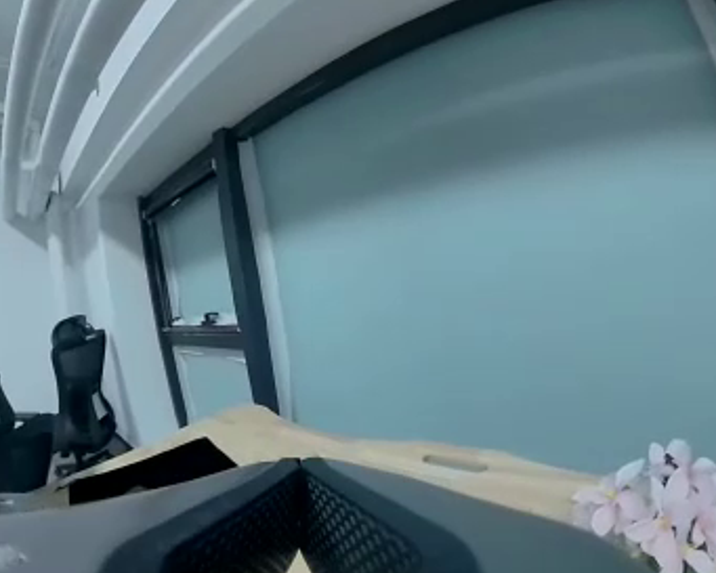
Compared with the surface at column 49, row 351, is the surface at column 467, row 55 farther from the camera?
no
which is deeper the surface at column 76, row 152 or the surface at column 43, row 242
the surface at column 43, row 242
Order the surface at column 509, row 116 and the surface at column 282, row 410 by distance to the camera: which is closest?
the surface at column 509, row 116
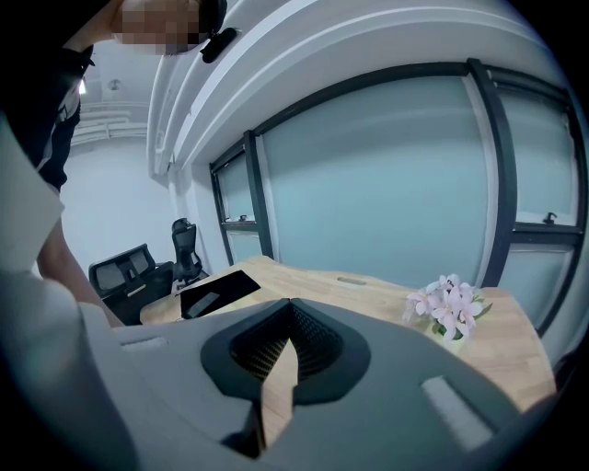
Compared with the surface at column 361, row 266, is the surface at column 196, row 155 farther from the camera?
yes
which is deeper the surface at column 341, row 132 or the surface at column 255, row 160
the surface at column 255, row 160
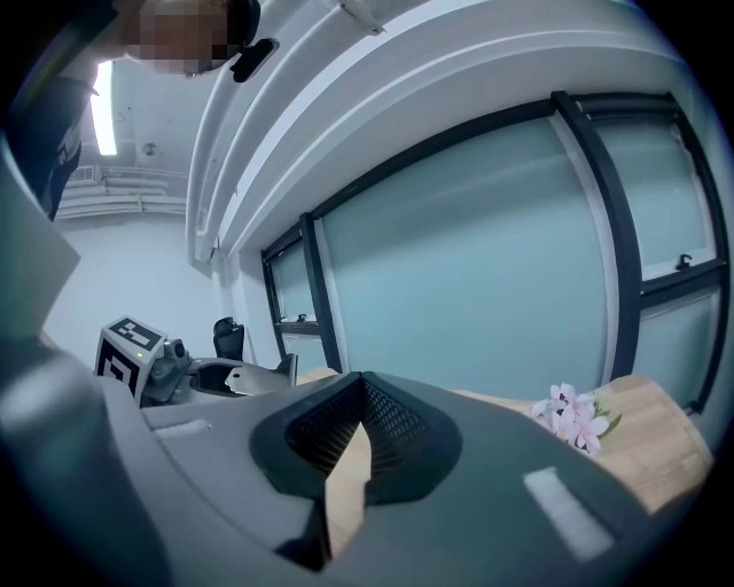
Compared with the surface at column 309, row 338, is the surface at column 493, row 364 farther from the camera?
no
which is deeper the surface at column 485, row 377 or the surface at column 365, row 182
the surface at column 365, row 182
